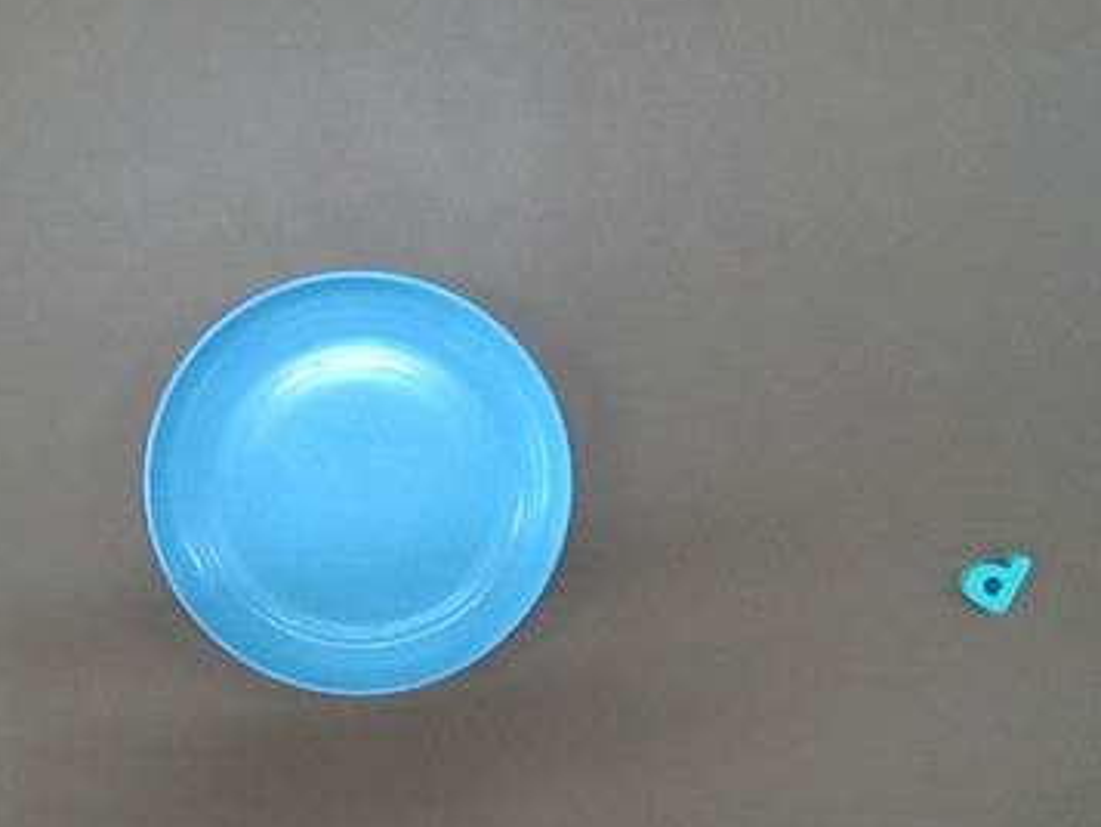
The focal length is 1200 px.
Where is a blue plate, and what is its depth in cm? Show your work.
Pixel: (356, 479)
Edges: (143, 484), (572, 484)
Apparent size = 572 - 143 = 429 px
Real size: about 19.7 cm
Distance = focal length * real size / apparent size = 1200 * 19.7 / 429 = 55.1 cm
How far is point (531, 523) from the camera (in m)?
0.562
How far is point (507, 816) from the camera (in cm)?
60.1
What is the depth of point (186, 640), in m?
0.585
